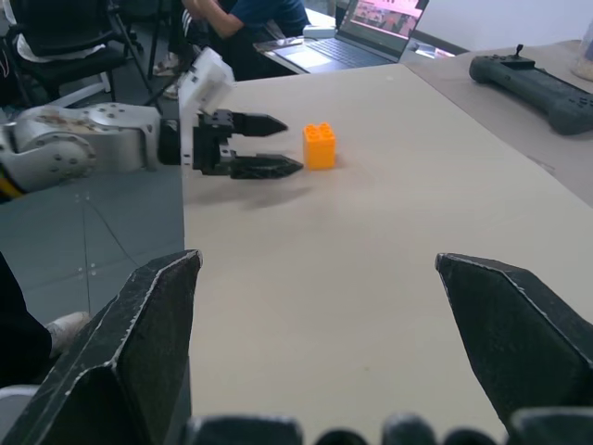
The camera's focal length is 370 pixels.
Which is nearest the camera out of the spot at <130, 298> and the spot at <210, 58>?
spot at <130, 298>
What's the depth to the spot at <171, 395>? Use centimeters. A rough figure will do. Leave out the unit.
7
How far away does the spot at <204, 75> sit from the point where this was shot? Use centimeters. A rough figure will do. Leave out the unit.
34
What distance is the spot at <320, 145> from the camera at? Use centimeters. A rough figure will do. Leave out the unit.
40
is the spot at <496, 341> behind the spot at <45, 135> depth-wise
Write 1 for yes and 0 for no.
0
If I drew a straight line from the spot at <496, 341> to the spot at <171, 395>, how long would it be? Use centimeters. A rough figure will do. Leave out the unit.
7
